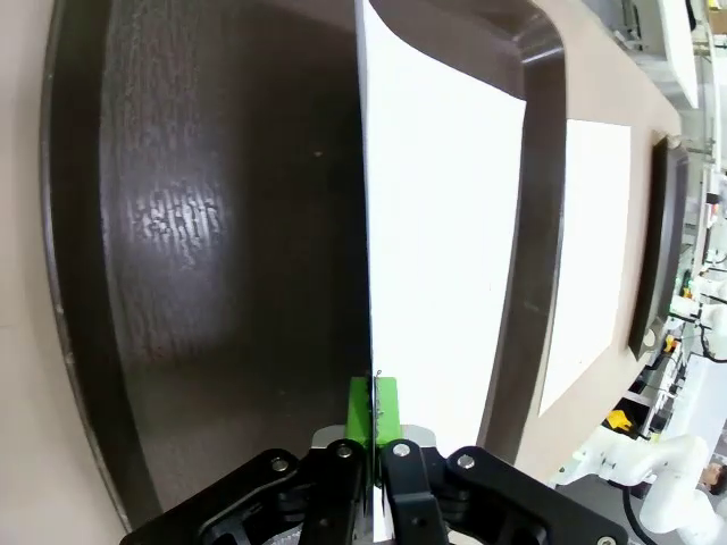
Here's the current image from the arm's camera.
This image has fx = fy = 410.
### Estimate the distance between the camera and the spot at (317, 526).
7.4cm

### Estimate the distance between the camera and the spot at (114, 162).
11.7cm

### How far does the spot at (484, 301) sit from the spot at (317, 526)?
21.7cm

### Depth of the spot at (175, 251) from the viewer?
13.8cm

